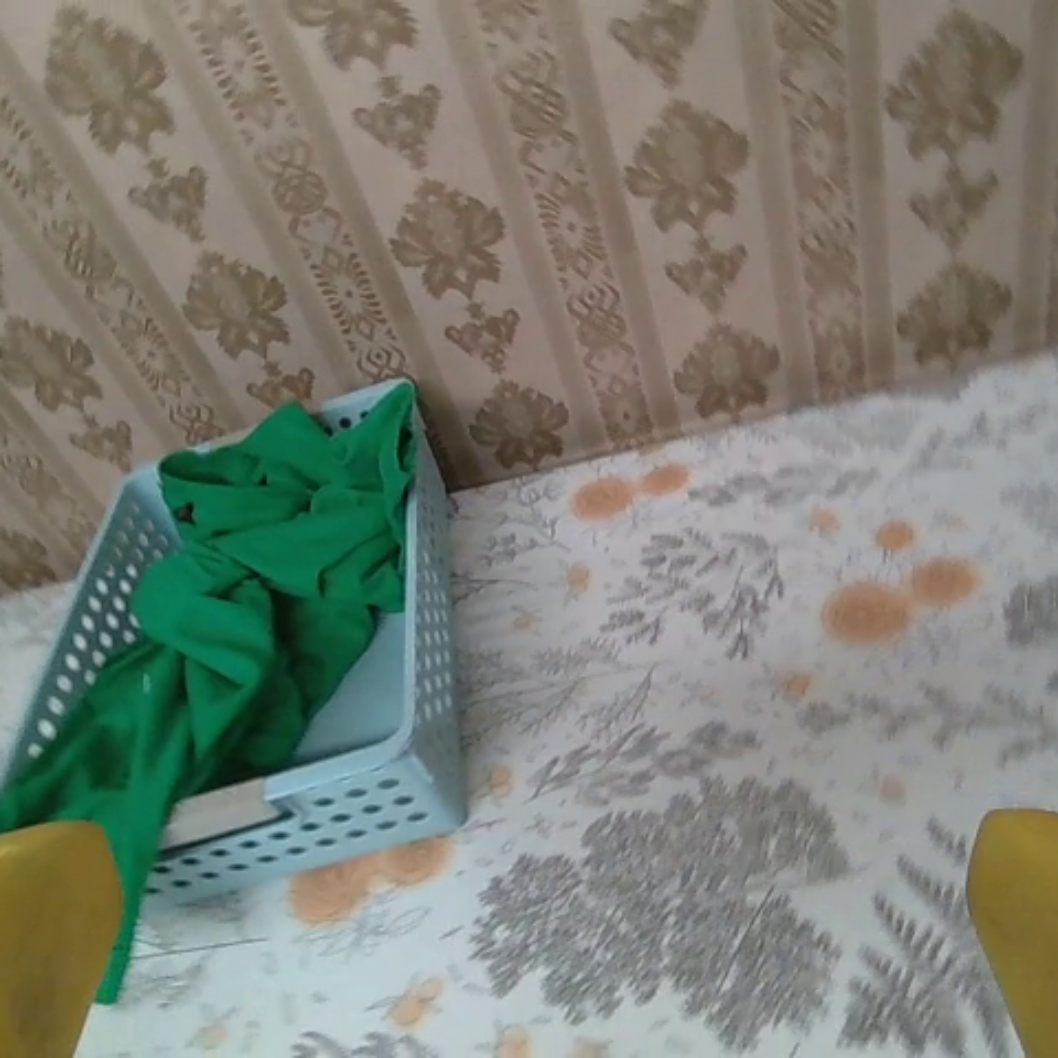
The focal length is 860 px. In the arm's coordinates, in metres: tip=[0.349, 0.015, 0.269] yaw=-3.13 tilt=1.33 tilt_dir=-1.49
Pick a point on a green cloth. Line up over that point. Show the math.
Green cloth: pixel (254, 616)
Spot straight below the gripper: below the image
Offset right in the image ≈ -0.198 m
Offset up in the image ≈ 0.261 m
Image right, in the arm's axes = (cos(yaw), sin(yaw)) = (cos(-3.13), sin(-3.13)) = (-1.000, -0.012)
Image up, in the arm's axes = (-sin(yaw), cos(yaw)) = (0.012, -1.000)
Move = offset right × image right + offset up × image up = -0.198 × (-1.000, -0.012) + 0.261 × (0.012, -1.000) = (0.201, -0.259) m
Target = tip + move = (0.349, 0.015) + (0.201, -0.259) = (0.550, -0.244) m
Length of the move = √(0.201² + (-0.259)²) = 0.328 m
Lined up already (within 0.02 m)? 0.328 ≥ 0.02, so no
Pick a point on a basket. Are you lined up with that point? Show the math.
Basket: pixel (373, 781)
Spot straight below the gripper: below the image
Offset right in the image ≈ -0.127 m
Offset up in the image ≈ 0.161 m
Image right, in the arm's axes = (cos(yaw), sin(yaw)) = (cos(-3.13), sin(-3.13)) = (-1.000, -0.012)
Image up, in the arm's axes = (-sin(yaw), cos(yaw)) = (0.012, -1.000)
Move = offset right × image right + offset up × image up = -0.127 × (-1.000, -0.012) + 0.161 × (0.012, -1.000) = (0.129, -0.159) m
Target = tip + move = (0.349, 0.015) + (0.129, -0.159) = (0.478, -0.144) m
Length of the move = √(0.129² + (-0.159)²) = 0.205 m
Lined up (within 0.02 m)? 0.205 ≥ 0.02, so no
